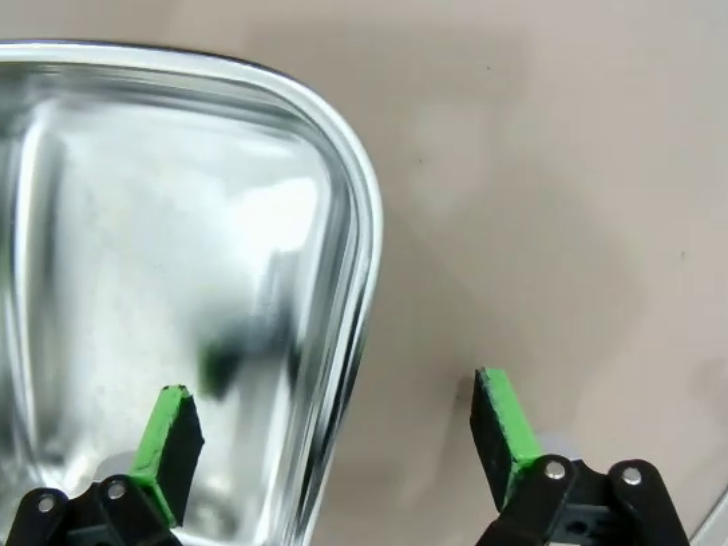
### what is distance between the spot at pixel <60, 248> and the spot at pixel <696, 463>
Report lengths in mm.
Roughly 261mm.

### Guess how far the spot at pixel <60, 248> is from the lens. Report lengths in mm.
Roughly 141mm.

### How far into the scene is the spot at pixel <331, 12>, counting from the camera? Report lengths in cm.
Roughly 12.2cm.

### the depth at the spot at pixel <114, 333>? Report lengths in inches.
Roughly 5.9in.

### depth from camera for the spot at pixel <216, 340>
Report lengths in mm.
Roughly 148mm.

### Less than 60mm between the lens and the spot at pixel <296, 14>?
No.

